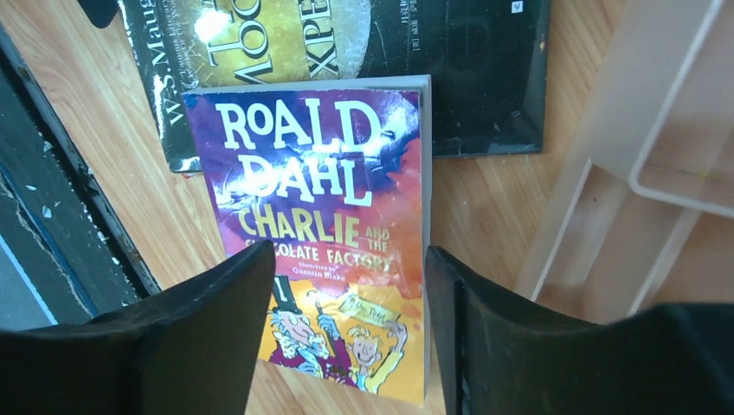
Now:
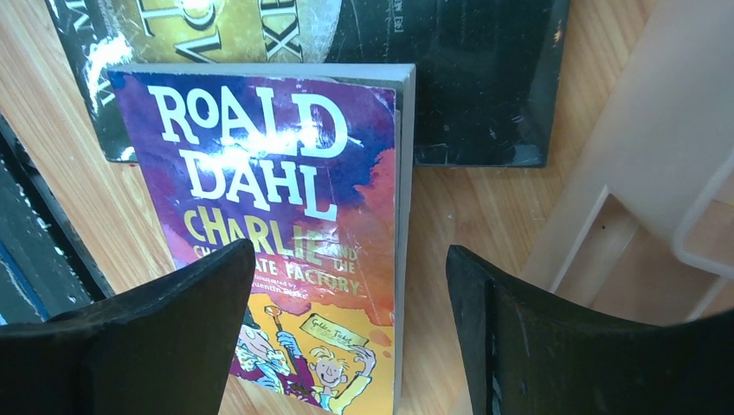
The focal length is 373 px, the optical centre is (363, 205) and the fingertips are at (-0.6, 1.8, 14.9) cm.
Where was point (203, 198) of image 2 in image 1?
[256, 196]
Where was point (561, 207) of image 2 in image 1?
[558, 186]
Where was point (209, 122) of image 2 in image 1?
[264, 130]
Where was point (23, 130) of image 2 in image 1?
[90, 153]
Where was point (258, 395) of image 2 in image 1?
[296, 383]
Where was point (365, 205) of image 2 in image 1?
[396, 188]
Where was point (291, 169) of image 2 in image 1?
[333, 164]
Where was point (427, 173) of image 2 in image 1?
[443, 165]
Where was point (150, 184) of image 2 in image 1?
[211, 187]
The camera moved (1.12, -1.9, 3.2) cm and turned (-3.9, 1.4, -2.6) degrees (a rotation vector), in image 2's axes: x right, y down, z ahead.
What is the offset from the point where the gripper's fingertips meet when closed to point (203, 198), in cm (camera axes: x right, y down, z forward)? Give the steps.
In image 1: (256, 196)
Lens distortion: small
Without the rotation = (256, 196) rotated by (3.9, -1.4, 2.6) degrees = (247, 165)
Disparity in x = 247 − 203 = 44 px
Pixels from centre = 247 − 363 = -116 px
Depth = (focal length × move right − pixels from centre × move ahead) ÷ disparity = (373 × 1.12 − (-116) × 3.2) ÷ 44 = (417.76 − (-371.2)) ÷ 44 = 788.96 ÷ 44 = 17.9 cm
Right of the camera = (x − centre x) × depth ÷ focal length = (203 − 363) × 17.9 ÷ 373 = -7.7 cm
Down from the camera = (y − centre y) × depth ÷ focal length = (198 − 205) × 17.9 ÷ 373 = -0.3 cm
Offset = (right, down, depth) − fingertips = (-7.7, -0.3, 17.9) − (-0.6, 1.8, 14.9) = (-7.1, -2.1, 3.0) cm
Between the fingers? no
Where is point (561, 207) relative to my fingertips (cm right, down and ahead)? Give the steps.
In image 1: (558, 186)
Lens distortion: small
Without the rotation = (558, 186) rotated by (3.9, -1.4, 2.6) degrees = (549, 169)
Disparity in y = 169 − 207 = -38 px
Pixels from centre = 169 − 205 = -36 px
Depth = (focal length × move down − pixels from centre × move ahead) ÷ disparity = (373 × (-1.9) − (-36) × 3.2) ÷ (-38) = (-708.7 − (-115.2)) ÷ (-38) = -593.5 ÷ (-38) = 15.6 cm
Right of the camera = (x − centre x) × depth ÷ focal length = (561 − 363) × 15.6 ÷ 373 = 8.3 cm
Down from the camera = (y − centre y) × depth ÷ focal length = (207 − 205) × 15.6 ÷ 373 = 0.1 cm
Offset = (right, down, depth) − fingertips = (8.3, 0.1, 15.6) − (-0.6, 1.8, 14.9) = (8.9, -1.7, 0.7) cm
Between the fingers? no
